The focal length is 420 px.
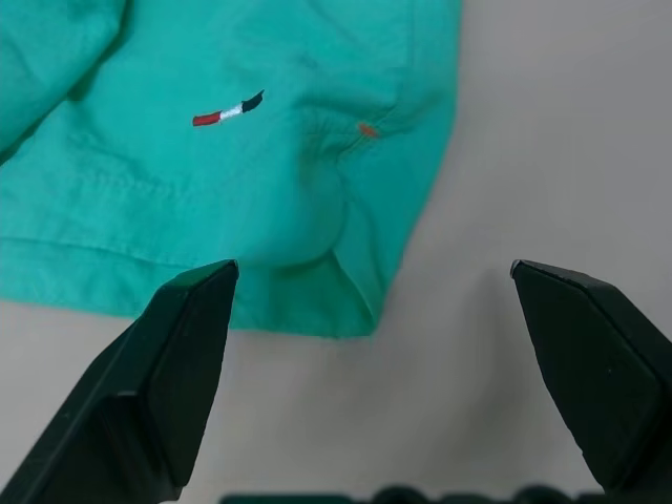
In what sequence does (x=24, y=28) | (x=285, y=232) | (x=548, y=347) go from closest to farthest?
(x=548, y=347), (x=285, y=232), (x=24, y=28)

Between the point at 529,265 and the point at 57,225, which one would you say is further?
the point at 57,225

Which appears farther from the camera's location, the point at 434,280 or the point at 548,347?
the point at 434,280

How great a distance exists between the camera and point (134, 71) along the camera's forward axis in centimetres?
14.5

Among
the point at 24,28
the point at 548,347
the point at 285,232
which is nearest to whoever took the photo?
the point at 548,347

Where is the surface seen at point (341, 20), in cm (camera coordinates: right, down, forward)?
(0.3, -7.8, 13.6)

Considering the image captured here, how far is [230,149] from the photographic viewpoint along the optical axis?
0.416 feet

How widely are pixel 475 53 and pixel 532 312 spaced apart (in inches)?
3.40

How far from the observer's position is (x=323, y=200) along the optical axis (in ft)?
0.383

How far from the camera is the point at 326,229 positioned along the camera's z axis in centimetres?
11.5

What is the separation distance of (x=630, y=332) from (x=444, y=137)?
0.080m

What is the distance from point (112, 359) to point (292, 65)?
4.01 inches

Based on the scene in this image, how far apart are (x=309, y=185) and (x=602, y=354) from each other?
3.11 inches

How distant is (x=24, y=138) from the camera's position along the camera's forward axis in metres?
0.142

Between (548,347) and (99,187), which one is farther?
(99,187)

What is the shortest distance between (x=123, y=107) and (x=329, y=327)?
105 millimetres

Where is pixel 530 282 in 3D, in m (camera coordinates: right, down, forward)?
(0.046, 0.007, 0.096)

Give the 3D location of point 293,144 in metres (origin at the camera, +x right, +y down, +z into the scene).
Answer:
(-0.011, -0.031, 0.119)

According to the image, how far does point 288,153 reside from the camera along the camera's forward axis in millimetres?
118

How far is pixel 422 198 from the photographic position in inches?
4.84

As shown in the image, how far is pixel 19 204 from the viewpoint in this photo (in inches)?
5.24

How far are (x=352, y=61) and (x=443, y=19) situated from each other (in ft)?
0.112

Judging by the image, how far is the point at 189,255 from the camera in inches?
4.85
